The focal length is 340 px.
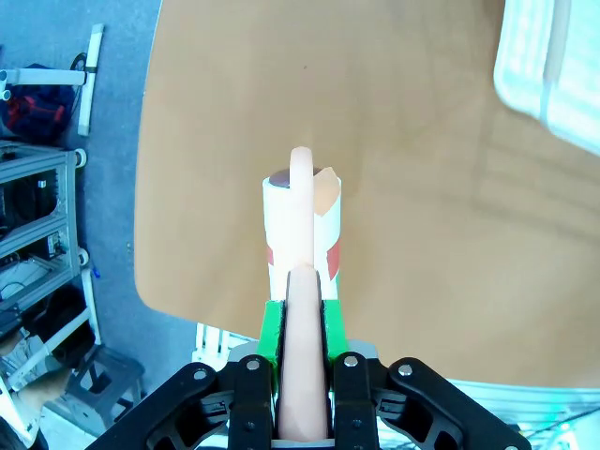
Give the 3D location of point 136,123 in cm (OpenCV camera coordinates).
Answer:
(-63.5, -41.7, 118.1)

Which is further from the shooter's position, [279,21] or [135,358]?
[135,358]

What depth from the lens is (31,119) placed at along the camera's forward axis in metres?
1.080

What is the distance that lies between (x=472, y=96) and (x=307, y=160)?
245 millimetres

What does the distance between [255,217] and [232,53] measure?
0.186m

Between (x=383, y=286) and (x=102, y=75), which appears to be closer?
(x=383, y=286)

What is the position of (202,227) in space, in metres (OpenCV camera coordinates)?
(-0.115, -0.003, 0.396)

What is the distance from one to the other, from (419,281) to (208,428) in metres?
0.327

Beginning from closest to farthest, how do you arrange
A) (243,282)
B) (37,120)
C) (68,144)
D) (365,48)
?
(365,48), (243,282), (37,120), (68,144)

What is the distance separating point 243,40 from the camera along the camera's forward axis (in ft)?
1.075

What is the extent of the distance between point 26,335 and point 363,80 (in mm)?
1678

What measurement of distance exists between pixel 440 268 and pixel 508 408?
1.437ft

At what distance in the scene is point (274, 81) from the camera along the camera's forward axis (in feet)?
1.104

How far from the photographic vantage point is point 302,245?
170mm

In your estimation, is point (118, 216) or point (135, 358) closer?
point (118, 216)

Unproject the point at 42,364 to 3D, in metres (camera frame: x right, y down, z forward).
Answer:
(-1.401, 0.732, 1.375)

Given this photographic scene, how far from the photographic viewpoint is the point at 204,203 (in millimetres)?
388

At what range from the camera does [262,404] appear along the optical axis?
3.33 inches

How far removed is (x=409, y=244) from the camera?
366 millimetres

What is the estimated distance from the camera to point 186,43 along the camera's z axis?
0.336 meters

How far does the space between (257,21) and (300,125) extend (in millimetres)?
128

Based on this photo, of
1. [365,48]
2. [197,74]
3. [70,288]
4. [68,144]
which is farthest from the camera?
[70,288]

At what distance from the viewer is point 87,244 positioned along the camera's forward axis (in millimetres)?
1380
